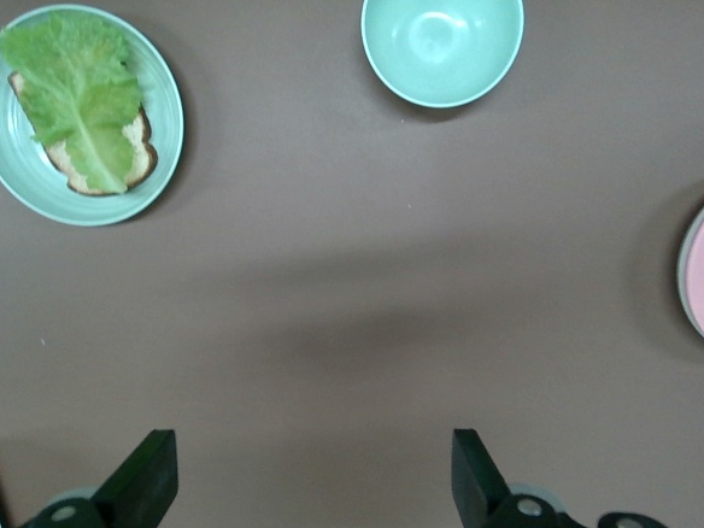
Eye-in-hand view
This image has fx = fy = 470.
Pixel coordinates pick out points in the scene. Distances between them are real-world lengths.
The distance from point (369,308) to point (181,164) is 9.4 inches.
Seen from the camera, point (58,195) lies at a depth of 18.0 inches.
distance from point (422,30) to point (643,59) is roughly 8.3 inches
